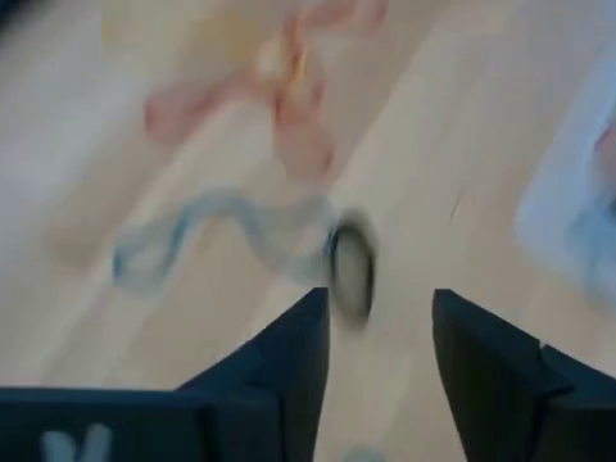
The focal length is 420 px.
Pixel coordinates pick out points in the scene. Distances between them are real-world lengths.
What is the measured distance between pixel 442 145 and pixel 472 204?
0.151ft

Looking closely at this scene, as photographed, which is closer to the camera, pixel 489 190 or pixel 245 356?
pixel 245 356

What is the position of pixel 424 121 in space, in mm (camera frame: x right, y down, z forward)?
(81, -76, 284)

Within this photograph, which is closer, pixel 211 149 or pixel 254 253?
pixel 254 253

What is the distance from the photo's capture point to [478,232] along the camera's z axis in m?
0.259

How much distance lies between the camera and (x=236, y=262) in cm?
24.5

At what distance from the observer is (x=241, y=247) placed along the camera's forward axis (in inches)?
9.78

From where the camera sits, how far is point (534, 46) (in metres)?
0.311

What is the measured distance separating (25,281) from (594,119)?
0.386 metres

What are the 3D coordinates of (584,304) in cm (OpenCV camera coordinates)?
(17.2, 4.6, 24.7)

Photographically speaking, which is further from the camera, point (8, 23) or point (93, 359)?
point (8, 23)

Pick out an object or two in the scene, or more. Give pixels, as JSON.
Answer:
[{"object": "dark band", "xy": [353, 267]}]

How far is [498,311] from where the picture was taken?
0.798 feet

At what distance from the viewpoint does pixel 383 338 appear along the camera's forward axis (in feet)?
0.771

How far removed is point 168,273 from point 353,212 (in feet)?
0.378

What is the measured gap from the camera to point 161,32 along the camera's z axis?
0.969 feet

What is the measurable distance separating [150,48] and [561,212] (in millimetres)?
299

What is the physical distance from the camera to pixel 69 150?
26.3cm
